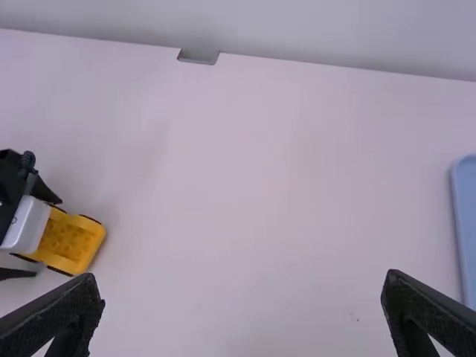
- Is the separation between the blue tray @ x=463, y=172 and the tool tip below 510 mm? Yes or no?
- Yes.
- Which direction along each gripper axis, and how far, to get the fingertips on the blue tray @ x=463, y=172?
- Right: 258 mm; down: 64 mm; forward: 236 mm.
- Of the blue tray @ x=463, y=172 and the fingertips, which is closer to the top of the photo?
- The blue tray @ x=463, y=172.
